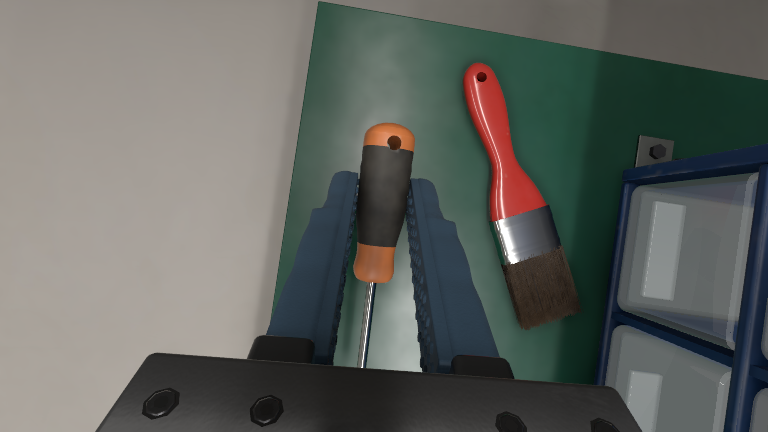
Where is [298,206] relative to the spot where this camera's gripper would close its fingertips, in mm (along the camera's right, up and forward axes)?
(-49, -6, 43)

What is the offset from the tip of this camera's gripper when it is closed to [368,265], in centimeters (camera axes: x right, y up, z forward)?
(-0.6, -3.3, -1.0)

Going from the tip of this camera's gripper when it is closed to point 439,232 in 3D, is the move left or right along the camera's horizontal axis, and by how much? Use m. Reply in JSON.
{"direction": "right", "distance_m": 0.020}

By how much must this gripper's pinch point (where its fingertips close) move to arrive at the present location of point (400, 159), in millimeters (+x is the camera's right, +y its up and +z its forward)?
(8, 13, -13)

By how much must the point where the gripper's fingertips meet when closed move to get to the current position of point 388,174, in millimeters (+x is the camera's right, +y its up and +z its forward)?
(3, 6, -14)

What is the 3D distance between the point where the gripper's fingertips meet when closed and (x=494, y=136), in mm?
82

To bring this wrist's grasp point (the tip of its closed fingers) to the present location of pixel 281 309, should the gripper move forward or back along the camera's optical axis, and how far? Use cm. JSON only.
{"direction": "back", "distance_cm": 8.3}

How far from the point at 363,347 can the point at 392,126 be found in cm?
10.0

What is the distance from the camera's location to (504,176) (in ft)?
0.681

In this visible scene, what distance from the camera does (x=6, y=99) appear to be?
3.037ft

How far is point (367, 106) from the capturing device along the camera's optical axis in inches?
8.40

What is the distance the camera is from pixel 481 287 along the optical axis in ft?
0.711

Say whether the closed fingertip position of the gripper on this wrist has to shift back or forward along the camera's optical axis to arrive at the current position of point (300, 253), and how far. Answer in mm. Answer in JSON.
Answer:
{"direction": "back", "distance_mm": 63}

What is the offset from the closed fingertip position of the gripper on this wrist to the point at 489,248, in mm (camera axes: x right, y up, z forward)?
(64, -31, 49)

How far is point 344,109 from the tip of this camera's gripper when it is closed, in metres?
0.072

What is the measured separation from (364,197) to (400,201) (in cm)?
1.6

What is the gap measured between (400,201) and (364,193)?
16 millimetres

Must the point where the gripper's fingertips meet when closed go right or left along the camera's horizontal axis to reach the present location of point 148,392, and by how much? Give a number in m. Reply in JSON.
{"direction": "left", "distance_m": 0.034}

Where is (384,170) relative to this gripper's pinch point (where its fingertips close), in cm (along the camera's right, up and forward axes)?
(0.1, 0.8, -1.4)

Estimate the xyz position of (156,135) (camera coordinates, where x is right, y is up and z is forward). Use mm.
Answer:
(-594, 210, 945)
